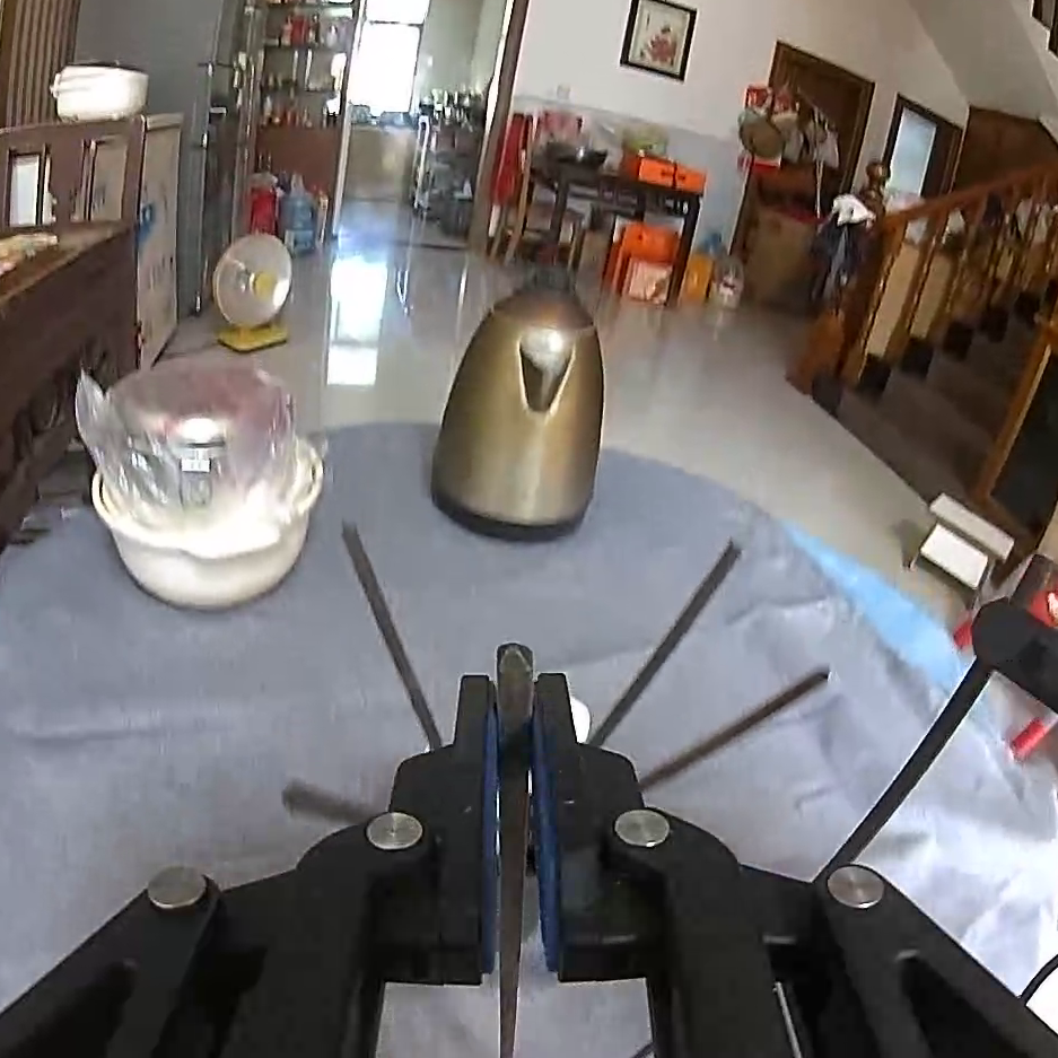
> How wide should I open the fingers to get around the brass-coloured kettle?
5.4 in.
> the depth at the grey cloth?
15.0 in.
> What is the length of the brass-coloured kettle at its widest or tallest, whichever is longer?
8.7 in.
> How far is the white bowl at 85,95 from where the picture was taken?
60.6 in.
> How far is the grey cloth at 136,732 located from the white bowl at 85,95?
82.8 in.
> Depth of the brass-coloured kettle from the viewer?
22.8 in.
